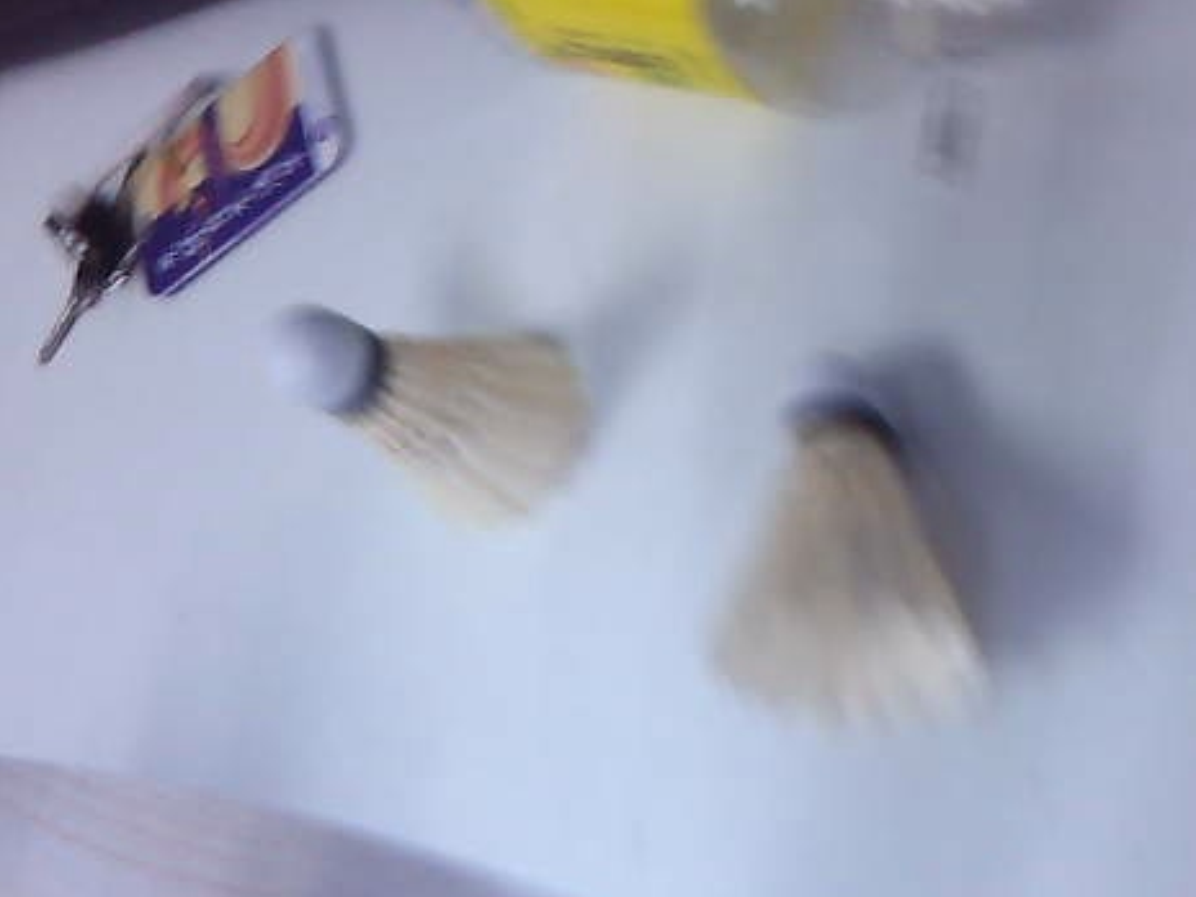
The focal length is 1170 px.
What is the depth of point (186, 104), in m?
0.51
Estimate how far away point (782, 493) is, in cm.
32.2
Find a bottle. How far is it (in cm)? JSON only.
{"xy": [805, 32], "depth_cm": 31.4}
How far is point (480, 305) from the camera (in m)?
0.40
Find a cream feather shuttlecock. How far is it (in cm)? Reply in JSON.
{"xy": [485, 416], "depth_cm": 32.7}
